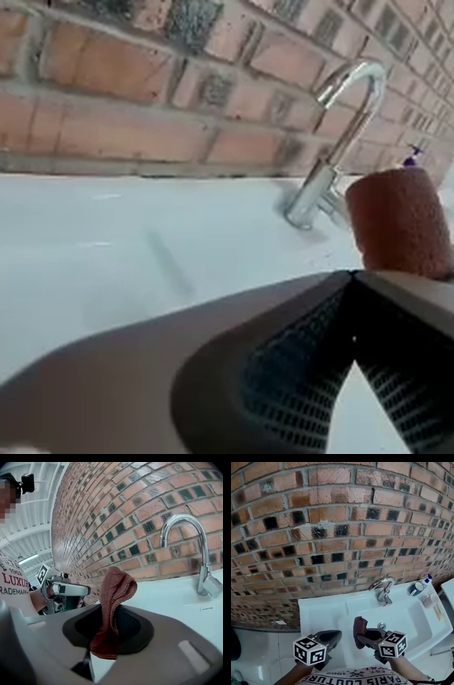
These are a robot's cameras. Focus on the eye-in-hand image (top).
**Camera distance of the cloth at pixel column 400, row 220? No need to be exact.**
Roughly 15 cm.

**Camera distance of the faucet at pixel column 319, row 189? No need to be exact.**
Roughly 44 cm.

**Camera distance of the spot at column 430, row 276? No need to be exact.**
Roughly 14 cm.

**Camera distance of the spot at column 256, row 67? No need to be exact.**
Roughly 32 cm.

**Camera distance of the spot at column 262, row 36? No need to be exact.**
Roughly 29 cm.

